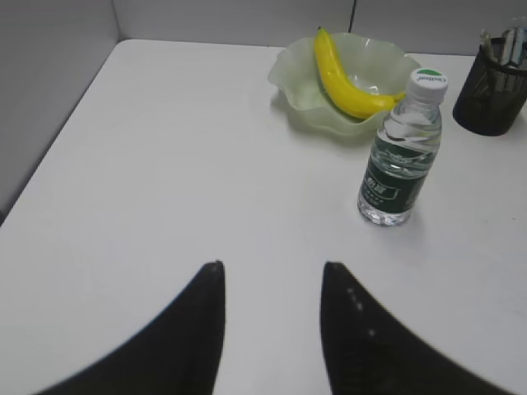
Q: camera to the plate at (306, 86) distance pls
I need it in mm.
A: Around 609 millimetres.
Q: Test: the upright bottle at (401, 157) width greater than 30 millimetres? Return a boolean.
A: True
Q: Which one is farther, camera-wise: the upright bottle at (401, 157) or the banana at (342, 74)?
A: Farther: the banana
